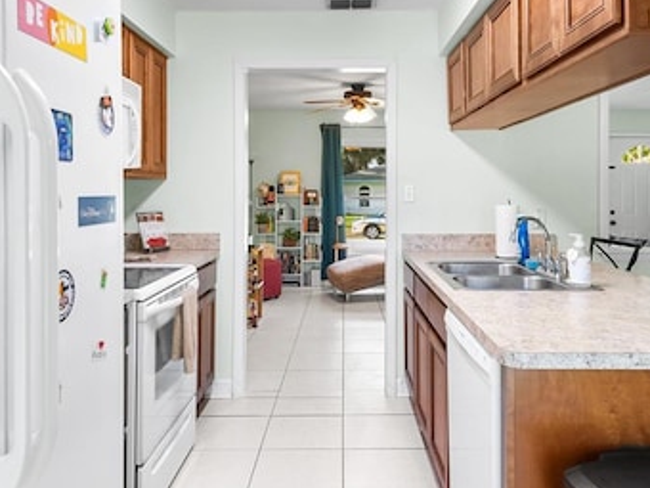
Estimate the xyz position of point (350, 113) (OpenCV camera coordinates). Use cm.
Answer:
(28, -141, 579)

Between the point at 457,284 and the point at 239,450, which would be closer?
the point at 457,284

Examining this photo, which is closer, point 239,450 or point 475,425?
point 475,425

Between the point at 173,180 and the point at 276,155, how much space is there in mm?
4381

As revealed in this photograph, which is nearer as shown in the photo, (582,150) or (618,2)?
(618,2)

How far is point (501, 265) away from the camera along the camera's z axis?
9.82 ft

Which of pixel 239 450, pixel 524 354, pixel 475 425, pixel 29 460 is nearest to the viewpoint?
pixel 29 460

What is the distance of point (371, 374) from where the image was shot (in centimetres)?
405

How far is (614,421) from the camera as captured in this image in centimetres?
142

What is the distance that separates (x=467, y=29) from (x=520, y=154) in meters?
1.01

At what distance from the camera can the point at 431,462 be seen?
2654mm

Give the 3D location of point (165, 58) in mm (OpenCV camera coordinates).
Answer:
(-1020, -1197, 3472)

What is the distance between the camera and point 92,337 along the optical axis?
55.4 inches

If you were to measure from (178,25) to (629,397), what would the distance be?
10.7 ft

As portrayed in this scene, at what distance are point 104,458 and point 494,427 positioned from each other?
3.25 ft

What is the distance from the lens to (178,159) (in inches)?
142

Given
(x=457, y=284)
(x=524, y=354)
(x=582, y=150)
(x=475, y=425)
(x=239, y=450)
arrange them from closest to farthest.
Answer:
(x=524, y=354)
(x=475, y=425)
(x=457, y=284)
(x=239, y=450)
(x=582, y=150)

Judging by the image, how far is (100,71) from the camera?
1.38m

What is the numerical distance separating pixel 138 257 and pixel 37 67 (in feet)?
7.59

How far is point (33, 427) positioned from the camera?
0.96 m

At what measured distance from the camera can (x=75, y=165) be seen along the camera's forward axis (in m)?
1.29

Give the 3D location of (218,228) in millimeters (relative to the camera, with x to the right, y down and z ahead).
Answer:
(-683, -115, 3629)

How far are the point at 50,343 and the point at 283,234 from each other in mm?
6851
